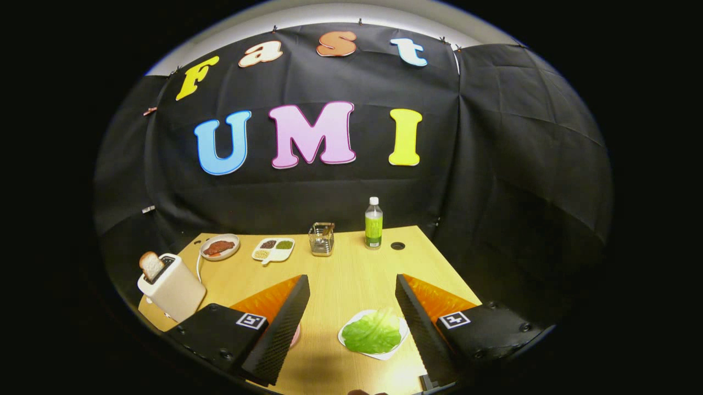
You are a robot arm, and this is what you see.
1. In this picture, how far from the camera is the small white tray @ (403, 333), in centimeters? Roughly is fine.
Approx. 29 cm.
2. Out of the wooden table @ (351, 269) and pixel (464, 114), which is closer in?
The wooden table @ (351, 269).
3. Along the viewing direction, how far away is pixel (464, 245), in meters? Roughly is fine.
Approx. 0.87 m.
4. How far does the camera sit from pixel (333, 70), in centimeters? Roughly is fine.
Approx. 60 cm.
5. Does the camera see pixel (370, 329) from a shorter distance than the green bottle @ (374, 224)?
Yes.
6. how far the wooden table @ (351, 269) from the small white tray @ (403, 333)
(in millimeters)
Approx. 314 mm.
